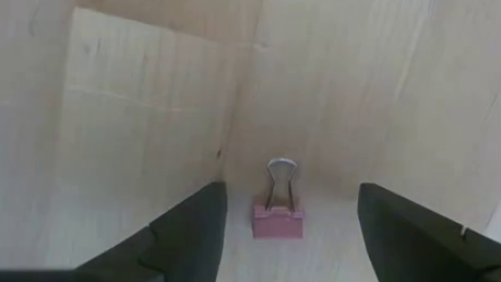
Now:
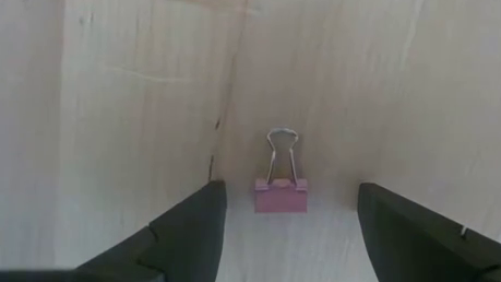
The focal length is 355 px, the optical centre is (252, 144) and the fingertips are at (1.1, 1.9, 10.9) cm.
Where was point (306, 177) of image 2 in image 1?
[302, 205]
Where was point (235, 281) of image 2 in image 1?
out of view
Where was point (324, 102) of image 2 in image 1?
[323, 134]
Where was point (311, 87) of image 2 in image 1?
[311, 121]
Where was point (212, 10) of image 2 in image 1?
[219, 44]
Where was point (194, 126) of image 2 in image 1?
[196, 153]
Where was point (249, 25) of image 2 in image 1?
[255, 60]
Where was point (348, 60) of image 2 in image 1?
[347, 95]
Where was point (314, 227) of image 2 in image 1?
[308, 252]
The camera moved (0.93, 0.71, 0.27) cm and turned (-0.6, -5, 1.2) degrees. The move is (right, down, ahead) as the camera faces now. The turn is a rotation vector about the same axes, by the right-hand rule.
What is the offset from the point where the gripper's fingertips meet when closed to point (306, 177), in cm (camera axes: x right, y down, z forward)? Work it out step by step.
Match in image 1: (302, 205)
Lens distortion: small
Without the rotation = (302, 205) rotated by (0.6, 5, -1.2) degrees = (335, 201)
Shift in x = 335 - 306 = 29 px
Pixels from centre = 335 - 252 = 83 px
Depth = (focal length * move right - pixels from centre * move ahead) / shift = (355 * 0.93 - 83 * 0.27) / 29 = (330.15 - 22.41) / 29 = 307.74 / 29 = 10.6 cm
Right of the camera = (x - centre x) * depth / focal length = (306 - 252) * 10.6 / 355 = 1.6 cm
Down from the camera = (y - centre y) * depth / focal length = (177 - 144) * 10.6 / 355 = 1.0 cm
Offset = (right, down, depth) - fingertips = (1.6, 1.0, 10.6) - (1.1, 1.9, 10.9) = (0.5, -0.9, -0.3) cm
Between the fingers? yes
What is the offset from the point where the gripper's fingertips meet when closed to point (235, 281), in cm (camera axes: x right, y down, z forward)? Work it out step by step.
Match in image 1: out of view, so can't triangulate
Depth: about 11.6 cm
Right of the camera = (x - centre x) * depth / focal length = (235 - 252) * 11.6 / 355 = -0.6 cm
Down from the camera = (y - centre y) * depth / focal length = (281 - 144) * 11.6 / 355 = 4.5 cm
Offset = (right, down, depth) - fingertips = (-0.6, 4.5, 11.6) - (1.1, 1.9, 10.9) = (-1.7, 2.6, 0.7) cm
Between the fingers? no
